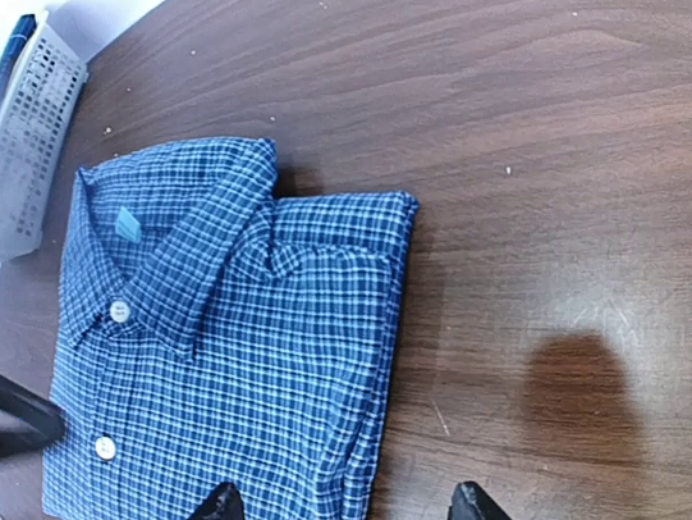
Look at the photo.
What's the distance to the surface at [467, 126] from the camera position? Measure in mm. Looks like 185 millimeters.
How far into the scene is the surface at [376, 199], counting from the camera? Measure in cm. Roughly 18.6 centimeters.
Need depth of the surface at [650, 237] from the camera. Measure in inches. Close to 5.3 inches.
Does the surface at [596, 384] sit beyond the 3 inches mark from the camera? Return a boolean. True
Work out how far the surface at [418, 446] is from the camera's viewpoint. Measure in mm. About 164 millimeters from the camera.
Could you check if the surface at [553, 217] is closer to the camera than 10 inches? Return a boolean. True
